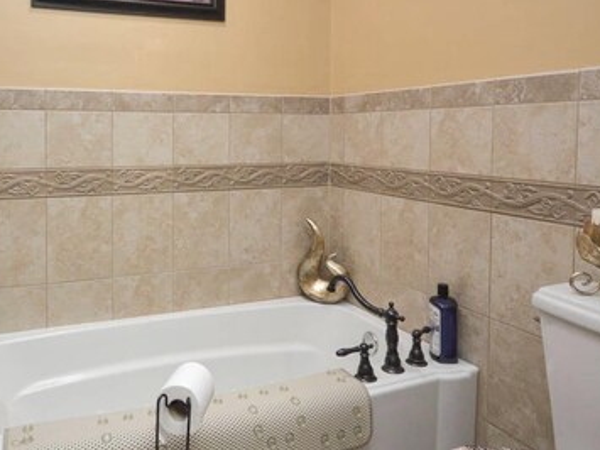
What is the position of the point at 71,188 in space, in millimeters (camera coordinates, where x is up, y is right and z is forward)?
(138, -855, 1982)

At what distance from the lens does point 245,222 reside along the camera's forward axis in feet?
7.56

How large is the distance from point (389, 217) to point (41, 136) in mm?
1329

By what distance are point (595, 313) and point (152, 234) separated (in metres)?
1.55

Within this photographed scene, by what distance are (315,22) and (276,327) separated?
4.38ft

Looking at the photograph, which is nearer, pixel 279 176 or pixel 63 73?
pixel 63 73

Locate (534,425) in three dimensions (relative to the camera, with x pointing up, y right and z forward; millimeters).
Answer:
(-545, 640, 1570)

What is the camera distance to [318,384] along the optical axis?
5.19ft

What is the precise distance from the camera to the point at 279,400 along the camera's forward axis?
1490 millimetres

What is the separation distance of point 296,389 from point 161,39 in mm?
1402

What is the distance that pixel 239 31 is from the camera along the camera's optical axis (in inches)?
87.0

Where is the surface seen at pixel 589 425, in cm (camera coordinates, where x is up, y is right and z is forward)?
(-41, 59, 119)

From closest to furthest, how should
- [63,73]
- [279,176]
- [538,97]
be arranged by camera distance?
[538,97] → [63,73] → [279,176]

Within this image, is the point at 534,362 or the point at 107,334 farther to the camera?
the point at 107,334

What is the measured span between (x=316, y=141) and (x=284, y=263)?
1.84ft

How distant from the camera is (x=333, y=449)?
60.1 inches

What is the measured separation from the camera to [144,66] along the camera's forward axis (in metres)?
2.06

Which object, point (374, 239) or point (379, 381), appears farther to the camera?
point (374, 239)

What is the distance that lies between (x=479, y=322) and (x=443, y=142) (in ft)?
1.92

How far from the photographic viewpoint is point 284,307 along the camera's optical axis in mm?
2342

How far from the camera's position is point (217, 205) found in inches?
88.1

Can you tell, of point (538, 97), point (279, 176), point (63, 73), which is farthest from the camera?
point (279, 176)

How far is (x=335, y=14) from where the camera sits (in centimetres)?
237
